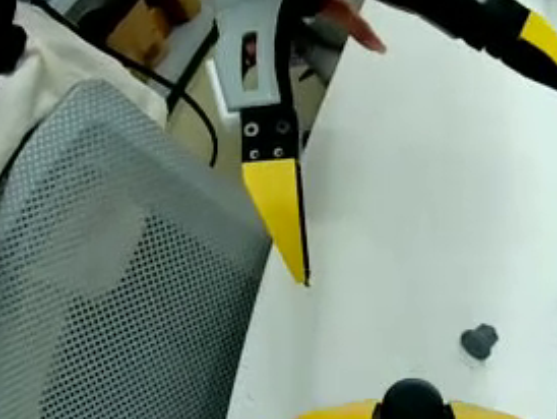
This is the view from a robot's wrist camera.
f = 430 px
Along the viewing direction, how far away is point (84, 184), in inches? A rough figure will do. 9in
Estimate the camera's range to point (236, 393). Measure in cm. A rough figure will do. 24cm
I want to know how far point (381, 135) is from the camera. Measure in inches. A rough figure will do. 12in
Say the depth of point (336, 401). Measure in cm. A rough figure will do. 22cm
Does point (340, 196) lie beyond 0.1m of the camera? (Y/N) Y
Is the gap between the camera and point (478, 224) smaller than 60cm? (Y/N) Y
